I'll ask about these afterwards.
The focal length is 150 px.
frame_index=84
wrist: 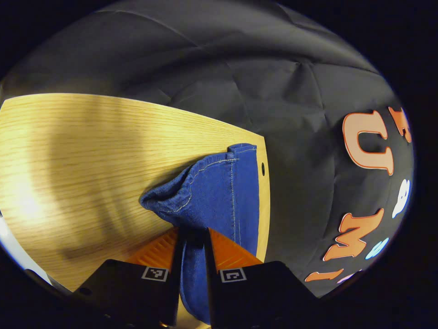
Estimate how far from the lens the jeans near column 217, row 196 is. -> 212 mm.
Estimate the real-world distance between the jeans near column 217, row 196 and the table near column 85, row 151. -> 181 mm.
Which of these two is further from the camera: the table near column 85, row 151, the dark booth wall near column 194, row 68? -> The dark booth wall.
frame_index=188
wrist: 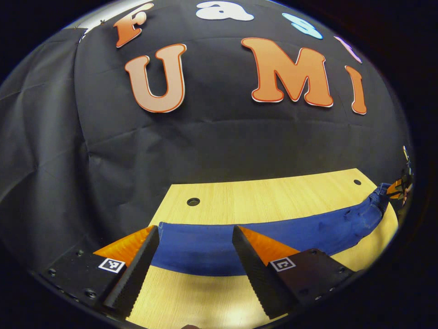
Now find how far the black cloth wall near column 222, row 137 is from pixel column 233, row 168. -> 130 mm.
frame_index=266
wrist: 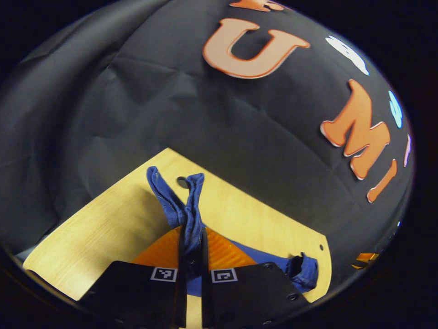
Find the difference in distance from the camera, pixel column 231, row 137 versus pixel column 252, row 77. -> 97 mm.
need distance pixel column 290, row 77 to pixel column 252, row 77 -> 84 mm.
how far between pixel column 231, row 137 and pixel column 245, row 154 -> 62 mm.
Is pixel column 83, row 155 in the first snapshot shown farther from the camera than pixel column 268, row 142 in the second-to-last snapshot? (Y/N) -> N.
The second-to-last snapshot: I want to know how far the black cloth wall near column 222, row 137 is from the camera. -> 416 mm.
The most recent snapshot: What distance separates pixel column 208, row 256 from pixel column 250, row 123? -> 305 mm.
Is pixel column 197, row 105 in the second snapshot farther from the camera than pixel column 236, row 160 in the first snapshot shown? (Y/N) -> Y.
